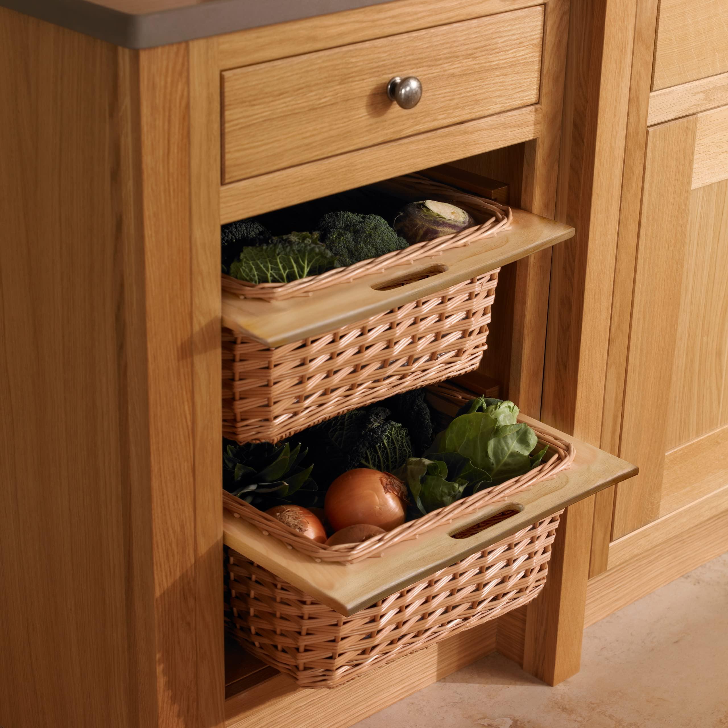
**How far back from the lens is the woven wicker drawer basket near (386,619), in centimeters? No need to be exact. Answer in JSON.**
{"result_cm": 196}

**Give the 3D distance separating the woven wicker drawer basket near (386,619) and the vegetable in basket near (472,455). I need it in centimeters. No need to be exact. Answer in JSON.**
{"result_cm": 23}

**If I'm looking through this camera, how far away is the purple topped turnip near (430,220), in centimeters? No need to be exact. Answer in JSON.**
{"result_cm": 201}

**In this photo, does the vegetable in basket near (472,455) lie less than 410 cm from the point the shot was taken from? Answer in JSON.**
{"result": true}

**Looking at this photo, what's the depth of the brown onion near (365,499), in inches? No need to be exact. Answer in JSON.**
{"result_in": 79}

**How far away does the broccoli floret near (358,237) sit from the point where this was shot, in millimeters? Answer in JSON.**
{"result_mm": 1950}

